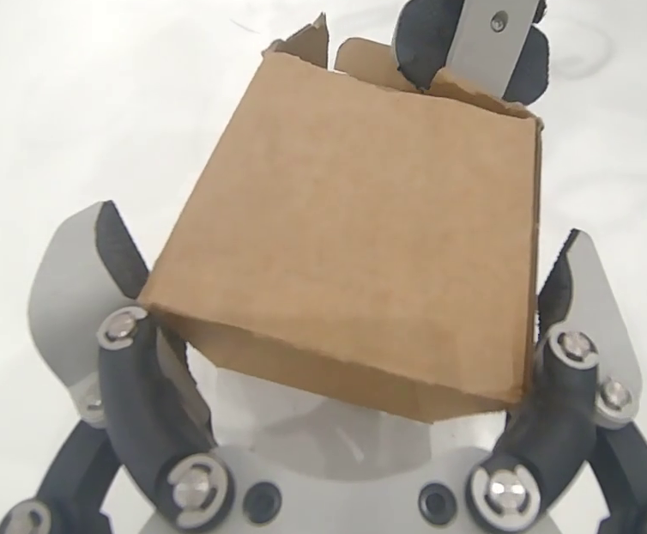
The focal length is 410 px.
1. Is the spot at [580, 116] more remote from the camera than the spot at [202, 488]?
yes
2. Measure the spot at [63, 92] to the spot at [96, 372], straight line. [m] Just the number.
0.199
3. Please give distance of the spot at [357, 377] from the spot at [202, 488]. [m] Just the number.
0.040
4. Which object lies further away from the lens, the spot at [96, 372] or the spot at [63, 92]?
spot at [63, 92]
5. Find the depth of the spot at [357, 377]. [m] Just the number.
0.094
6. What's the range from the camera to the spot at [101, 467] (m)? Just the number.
0.084
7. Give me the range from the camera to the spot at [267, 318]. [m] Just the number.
0.089
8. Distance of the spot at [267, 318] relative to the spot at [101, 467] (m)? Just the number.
0.041
